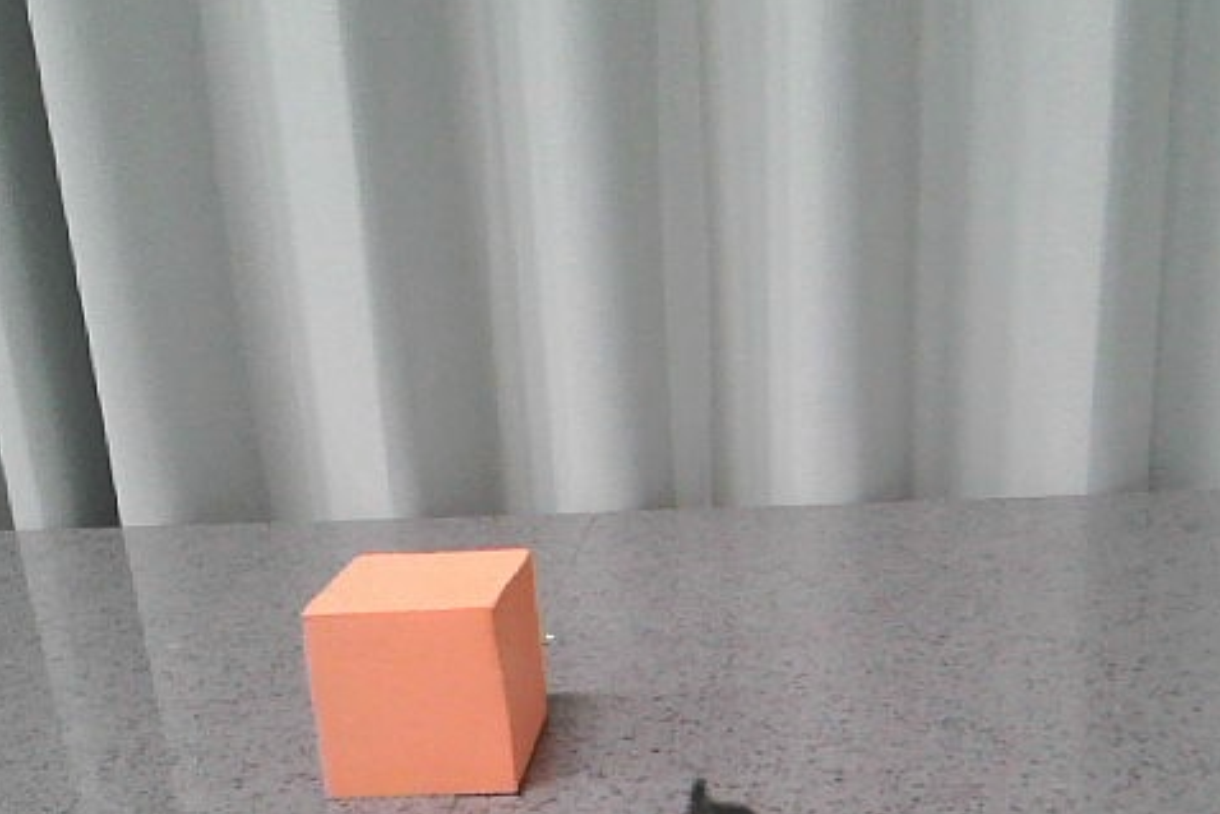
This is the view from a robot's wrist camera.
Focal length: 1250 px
Q1. Not the length, the width: how wide is the orange cube @ (430, 669)?
A1. 3.2 inches wide.

Q2. How far off is the orange cube @ (430, 669) from whoever took this picture?
A2. Looks like 15.0 inches.

